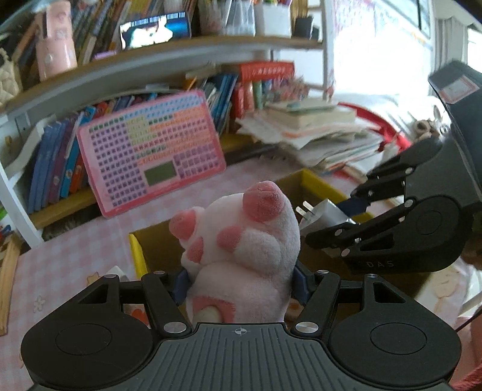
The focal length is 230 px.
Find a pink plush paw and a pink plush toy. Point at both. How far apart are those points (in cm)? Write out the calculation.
Pink plush paw: at (263, 201), depth ≈ 11.1 cm
Pink plush toy: at (241, 243), depth ≈ 10.8 cm
Difference in the image plane ≈ 2.3 cm
Depth difference = 11.1 - 10.8 = 0.3 cm
Total distance = √(difference in the image plane² + depth difference²) = √(2.3² + 0.3²) = 2.3 cm
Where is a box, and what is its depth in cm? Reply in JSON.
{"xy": [300, 186], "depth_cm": 31.1}
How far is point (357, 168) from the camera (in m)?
0.496
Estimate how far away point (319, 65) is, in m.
0.881
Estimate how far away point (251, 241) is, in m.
0.106
